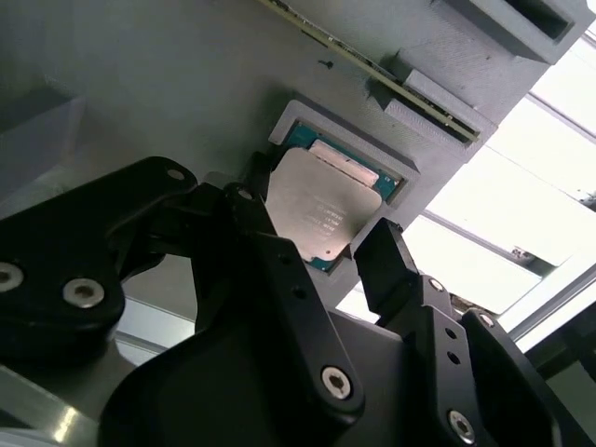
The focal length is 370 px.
The distance from the camera to the cpu at <316, 208> is 145 mm.
Along the camera's viewing axis, pixel <477, 61> is 128 mm out.
Between the cpu at <316, 208> and pixel <307, 171>, the distance is 16 mm.
The straight-line distance between pixel <126, 185> and pixel <86, 266> is 31 mm.
A string stretched from pixel <532, 330> to pixel <296, 232> would measure 157 mm.
Measured from the camera, pixel <296, 232> is 151 mm away.
Measured from the camera, the closer of pixel <532, 330> and pixel <126, 185> is pixel <126, 185>.
